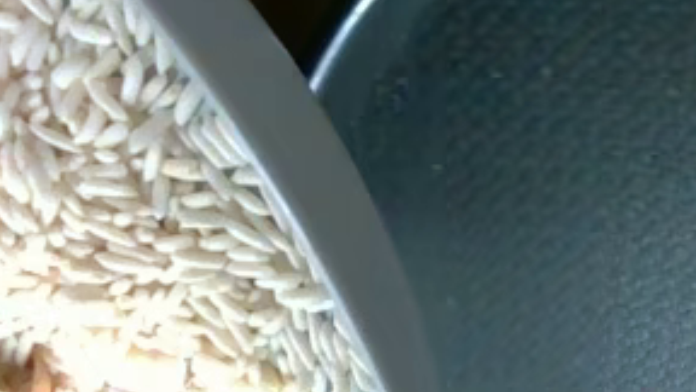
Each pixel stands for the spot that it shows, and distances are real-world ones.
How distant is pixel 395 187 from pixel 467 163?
0.020 m

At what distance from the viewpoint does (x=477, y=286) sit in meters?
0.216

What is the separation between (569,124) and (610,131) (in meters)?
0.010

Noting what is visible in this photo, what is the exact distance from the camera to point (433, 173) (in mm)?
202

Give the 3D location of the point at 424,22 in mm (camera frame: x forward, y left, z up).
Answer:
(184, -18, 41)

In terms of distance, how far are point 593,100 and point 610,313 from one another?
0.063 meters

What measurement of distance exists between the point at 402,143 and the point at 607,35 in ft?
0.188

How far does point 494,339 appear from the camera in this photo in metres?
0.223

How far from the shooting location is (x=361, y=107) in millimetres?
199

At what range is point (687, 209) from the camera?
0.189m

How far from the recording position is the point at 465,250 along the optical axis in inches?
8.34

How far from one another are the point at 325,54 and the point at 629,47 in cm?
7.2

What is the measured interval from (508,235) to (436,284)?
0.026 metres

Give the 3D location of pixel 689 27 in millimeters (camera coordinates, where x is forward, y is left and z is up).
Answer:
(168, -77, 38)

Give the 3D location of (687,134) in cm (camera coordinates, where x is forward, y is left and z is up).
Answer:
(18.0, -8.1, 1.5)

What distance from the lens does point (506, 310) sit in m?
0.217

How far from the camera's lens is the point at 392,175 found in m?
0.205

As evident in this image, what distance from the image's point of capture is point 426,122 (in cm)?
19.5
